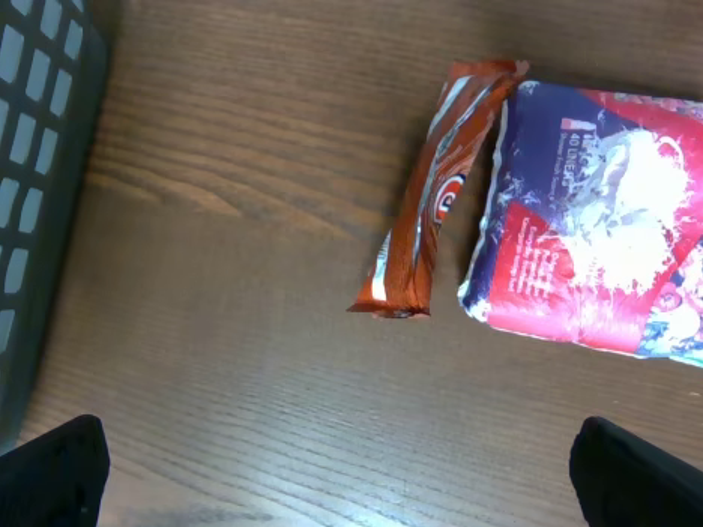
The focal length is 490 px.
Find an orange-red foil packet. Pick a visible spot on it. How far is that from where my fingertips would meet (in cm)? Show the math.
Where the fingertips would meet: pixel (333, 444), depth ~ 9.5 cm
Orange-red foil packet: pixel (481, 83), depth ~ 28.6 cm
Forward = object depth - fingertip depth = 28.6 - 9.5 = 19.1 cm
Right of the fingertips ~ 8.5 cm
Down from the fingertips ~ -14.4 cm
Straight-line distance = sqrt(forward**2 + right**2 + down**2) = sqrt(19.1**2 + 8.5**2 + (-14.4)**2) = 25.4 cm
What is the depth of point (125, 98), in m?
0.347
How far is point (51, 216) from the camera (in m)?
0.313
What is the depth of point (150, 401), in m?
0.325
